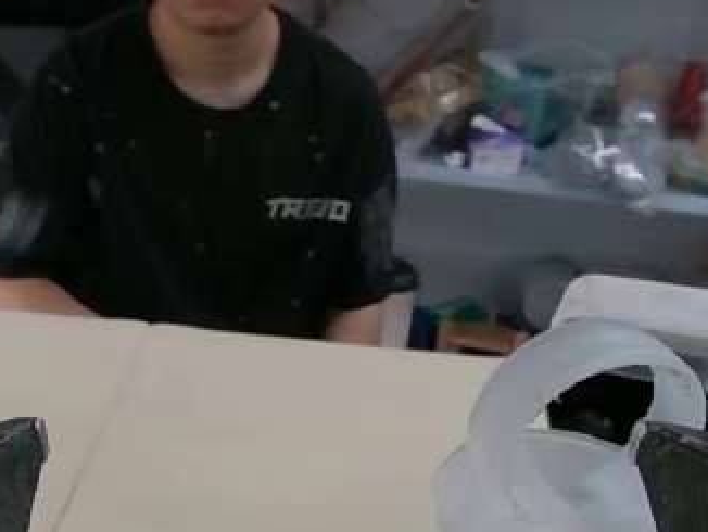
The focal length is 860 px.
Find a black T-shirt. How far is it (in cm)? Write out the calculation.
Position in the image: (203, 142)
Opposite edges: (7, 147), (394, 186)
Size in pixels = sqrt((394 - 7)^2 + (186 - 147)^2) = 389 px
True size: about 43.0 cm
Distance = focal length * true size / size in pixels = 860 * 43.0 / 389 = 95.1 cm
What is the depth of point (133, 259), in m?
0.951
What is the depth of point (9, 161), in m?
0.928
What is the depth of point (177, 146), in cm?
90.6
